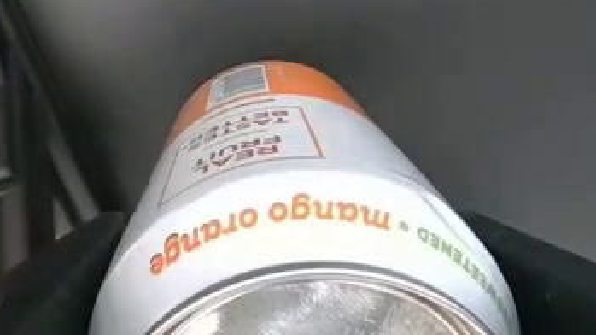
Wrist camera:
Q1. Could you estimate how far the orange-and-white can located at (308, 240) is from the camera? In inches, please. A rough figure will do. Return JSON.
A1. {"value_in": 3}

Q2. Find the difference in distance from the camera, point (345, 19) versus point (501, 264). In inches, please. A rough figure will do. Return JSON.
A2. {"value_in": 5}

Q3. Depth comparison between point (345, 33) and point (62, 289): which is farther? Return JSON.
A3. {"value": "point (345, 33)"}

